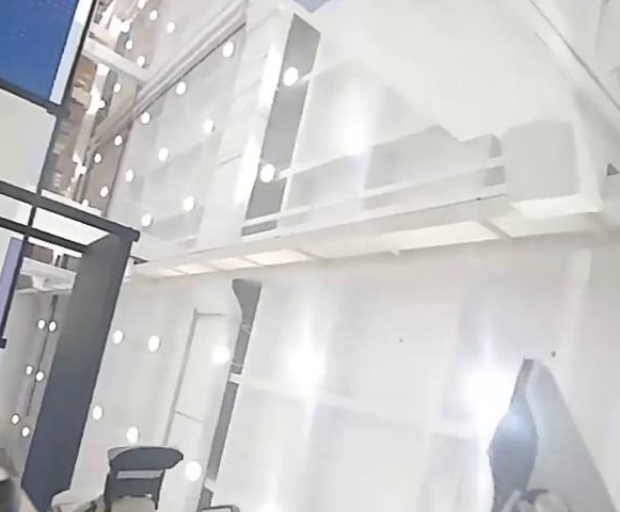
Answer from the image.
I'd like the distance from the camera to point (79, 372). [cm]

106.2 cm

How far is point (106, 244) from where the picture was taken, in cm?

112.8 cm

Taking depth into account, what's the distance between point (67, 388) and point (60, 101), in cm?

259.4 cm

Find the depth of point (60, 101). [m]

3.154 m

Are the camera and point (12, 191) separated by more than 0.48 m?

Yes

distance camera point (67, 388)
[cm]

108.4 cm

